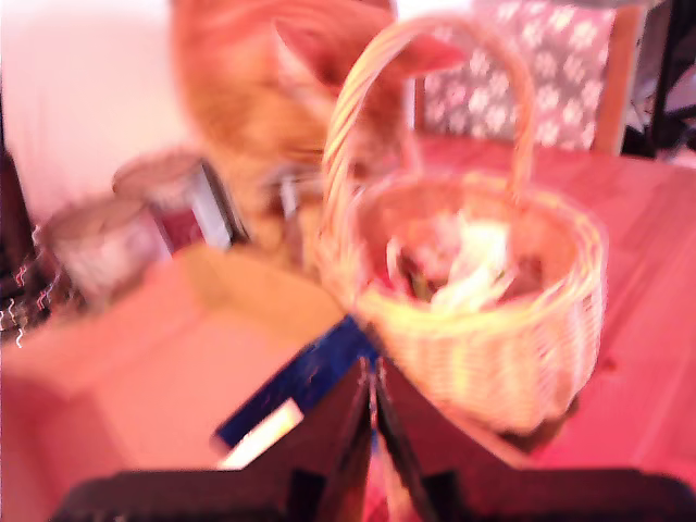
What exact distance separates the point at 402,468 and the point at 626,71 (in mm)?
659

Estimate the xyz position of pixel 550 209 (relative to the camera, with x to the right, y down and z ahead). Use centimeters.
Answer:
(14.4, -4.3, 36.4)

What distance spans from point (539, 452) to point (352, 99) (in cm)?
26.0

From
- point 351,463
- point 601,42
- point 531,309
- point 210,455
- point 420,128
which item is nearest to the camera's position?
point 351,463

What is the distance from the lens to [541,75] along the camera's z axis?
26.32 inches

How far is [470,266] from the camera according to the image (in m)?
0.330

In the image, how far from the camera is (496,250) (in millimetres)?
320

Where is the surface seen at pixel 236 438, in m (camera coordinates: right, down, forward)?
(-0.067, 0.097, 0.279)

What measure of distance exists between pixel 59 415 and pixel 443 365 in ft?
1.052

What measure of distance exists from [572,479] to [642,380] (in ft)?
1.206

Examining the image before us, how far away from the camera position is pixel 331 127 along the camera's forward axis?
0.957ft

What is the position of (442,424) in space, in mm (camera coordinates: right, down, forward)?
(16, 30, 93)

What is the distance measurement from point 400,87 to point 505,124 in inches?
17.34

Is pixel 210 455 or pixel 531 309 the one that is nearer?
pixel 531 309

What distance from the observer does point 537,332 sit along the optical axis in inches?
11.10

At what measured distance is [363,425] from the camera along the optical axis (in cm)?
11.1

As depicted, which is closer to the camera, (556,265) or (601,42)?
(556,265)

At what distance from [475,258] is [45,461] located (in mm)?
350

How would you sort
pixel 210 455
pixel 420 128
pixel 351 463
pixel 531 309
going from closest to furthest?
pixel 351 463
pixel 531 309
pixel 210 455
pixel 420 128

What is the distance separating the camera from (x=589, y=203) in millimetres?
565

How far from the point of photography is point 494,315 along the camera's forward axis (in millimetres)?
281

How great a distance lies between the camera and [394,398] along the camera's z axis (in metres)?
0.105

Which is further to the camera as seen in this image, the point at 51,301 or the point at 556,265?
the point at 51,301
